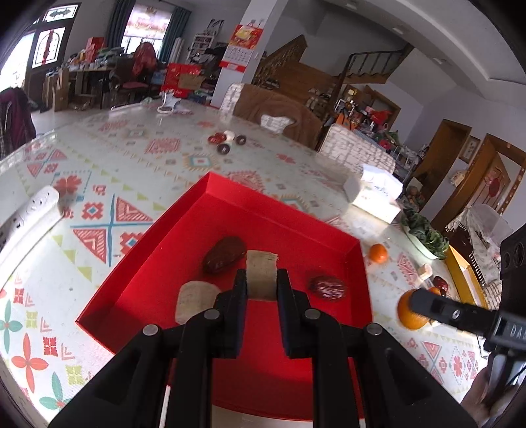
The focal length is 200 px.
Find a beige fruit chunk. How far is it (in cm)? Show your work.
Location: (260, 275)
Opposite edges: (246, 275), (276, 276)
Span in pixels = √((276 - 246)² + (276 - 275)²) = 30 px
Real span ≈ 1.7 cm
Depth = focal length · real span / span in pixels = 200 · 1.7 / 30 = 11.3 cm
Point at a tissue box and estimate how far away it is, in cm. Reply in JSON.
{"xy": [375, 194], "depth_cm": 41.5}
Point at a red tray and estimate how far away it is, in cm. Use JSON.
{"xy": [158, 263], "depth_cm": 17.1}
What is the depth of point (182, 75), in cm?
191.0
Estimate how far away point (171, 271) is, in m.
0.171
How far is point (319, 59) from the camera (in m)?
3.525
